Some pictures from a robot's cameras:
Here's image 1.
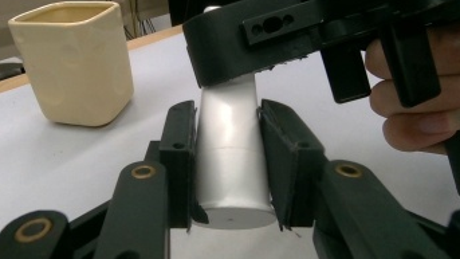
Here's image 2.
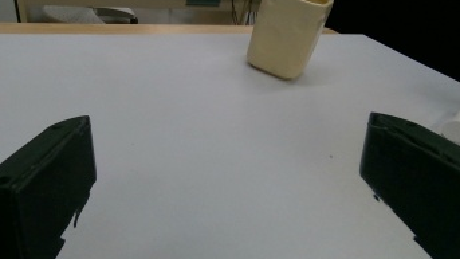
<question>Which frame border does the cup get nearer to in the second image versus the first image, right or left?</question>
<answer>Right</answer>
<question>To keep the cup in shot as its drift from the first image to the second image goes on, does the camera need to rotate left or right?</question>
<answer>Right</answer>
